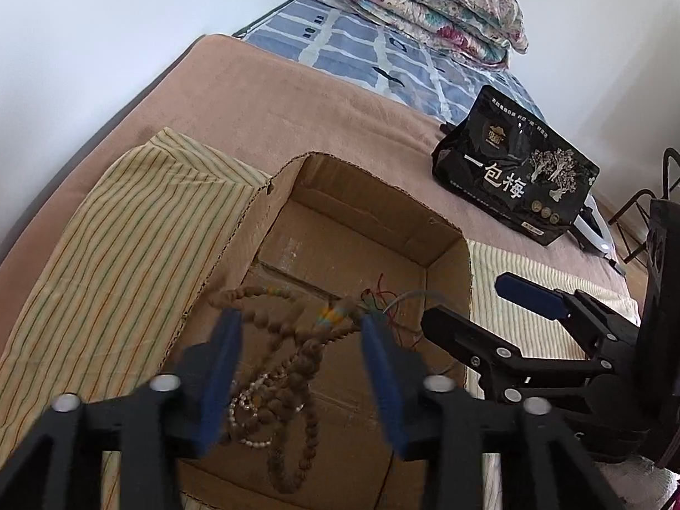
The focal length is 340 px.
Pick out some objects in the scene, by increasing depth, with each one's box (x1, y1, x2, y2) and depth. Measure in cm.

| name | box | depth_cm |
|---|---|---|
| brown wooden bead bracelet | [210, 285, 362, 493] | 20.0 |
| black snack bag | [432, 85, 600, 246] | 38.8 |

